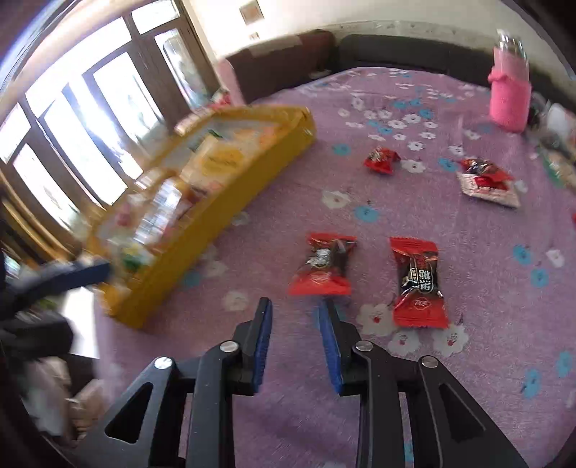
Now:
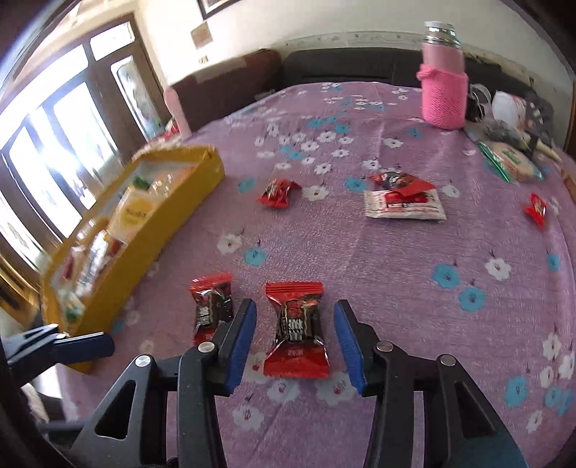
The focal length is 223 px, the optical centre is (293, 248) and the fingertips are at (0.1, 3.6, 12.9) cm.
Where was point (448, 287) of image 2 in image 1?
[523, 264]
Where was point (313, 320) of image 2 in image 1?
[436, 274]
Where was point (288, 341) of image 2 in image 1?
[419, 290]
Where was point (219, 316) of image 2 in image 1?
[337, 268]
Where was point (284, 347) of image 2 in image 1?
[412, 296]
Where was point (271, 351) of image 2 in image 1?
[400, 301]
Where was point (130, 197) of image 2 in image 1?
[212, 145]
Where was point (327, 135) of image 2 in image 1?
[412, 117]
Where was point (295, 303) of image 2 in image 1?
[420, 257]
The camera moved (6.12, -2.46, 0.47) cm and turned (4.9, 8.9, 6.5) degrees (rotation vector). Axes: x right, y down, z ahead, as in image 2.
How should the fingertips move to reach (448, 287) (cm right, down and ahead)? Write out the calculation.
In image 1: (523, 264)
Lens distortion: too large to triangulate
Depth ≈ 12.7 cm
Right of the camera ≈ 10.8 cm
Down from the camera ≈ 2.8 cm
Offset = (right, down, depth) − fingertips = (10.8, 2.8, 12.7) − (0.1, 3.6, 12.9) = (10.7, -0.8, -0.2) cm
Between the fingers? no
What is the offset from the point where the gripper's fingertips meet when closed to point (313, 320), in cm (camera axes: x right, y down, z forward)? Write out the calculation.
In image 1: (436, 274)
Lens distortion: too large to triangulate
Depth ≈ 12.6 cm
Right of the camera ≈ 1.2 cm
Down from the camera ≈ 4.3 cm
Offset = (right, down, depth) − fingertips = (1.2, 4.3, 12.6) − (0.1, 3.6, 12.9) = (1.1, 0.7, -0.3) cm
Between the fingers? yes
